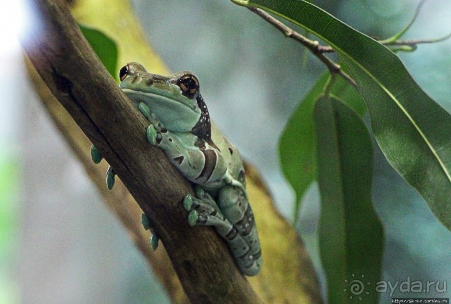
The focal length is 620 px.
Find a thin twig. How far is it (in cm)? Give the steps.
Position in the image: (305, 43)
Edge pixels: (248, 7), (356, 85)
Size in the image = √((356 - 248)² + (85 - 7)²) = 133 px
Real size ≈ 3.7 cm
Depth = focal length × real size / size in the image = 620 × 3.7 / 133 = 17.2 cm
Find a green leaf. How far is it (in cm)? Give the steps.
Position in the image: (305, 136)
Edge pixels: (294, 219), (337, 78)
Size in the image = √((337 - 294)² + (219 - 78)²) = 147 px
Real size ≈ 5.1 cm
Depth = focal length × real size / size in the image = 620 × 5.1 / 147 = 21.5 cm
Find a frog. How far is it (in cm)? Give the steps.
Position in the image: (195, 159)
Edge pixels: (133, 62), (259, 269)
Size in the image = √((259 - 133)² + (269 - 62)²) = 242 px
Real size ≈ 6.3 cm
Depth = focal length × real size / size in the image = 620 × 6.3 / 242 = 16.1 cm
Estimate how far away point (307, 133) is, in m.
0.215
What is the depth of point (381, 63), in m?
0.150
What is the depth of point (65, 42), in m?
0.131
